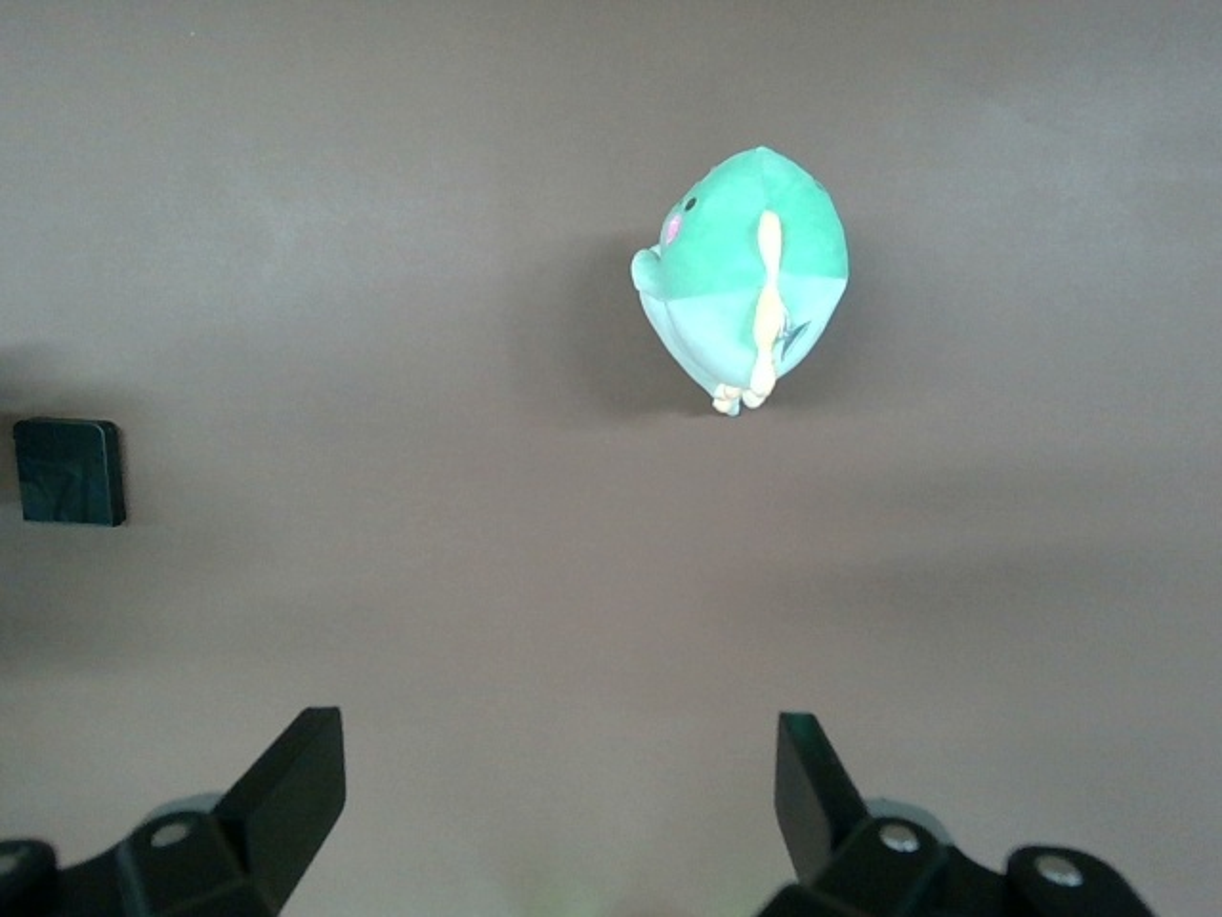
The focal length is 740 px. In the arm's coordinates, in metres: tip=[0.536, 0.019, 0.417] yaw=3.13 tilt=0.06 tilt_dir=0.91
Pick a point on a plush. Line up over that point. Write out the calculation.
Plush: pixel (739, 285)
Going straight down, the gripper lands at: (614, 452)
Error right in the picture ≈ 0.072 m
Error up in the picture ≈ 0.114 m
Picture right, in the arm's axes = (cos(yaw), sin(yaw)) = (cos(3.13), sin(3.13)) = (-1.000, 0.012)
Picture up, in the arm's axes = (-sin(yaw), cos(yaw)) = (-0.012, -1.000)
Move = error right × picture right + error up × picture up = 0.072 × (-1.000, 0.012) + 0.114 × (-0.012, -1.000) = (-0.073, -0.113) m
Target = tip + move = (0.536, 0.019) + (-0.073, -0.113) = (0.463, -0.094) m
Length of the move = √((-0.073)² + (-0.113)²) = 0.135 m
Lined up to begin with (within 0.02 m)? 0.135 ≥ 0.02, so no
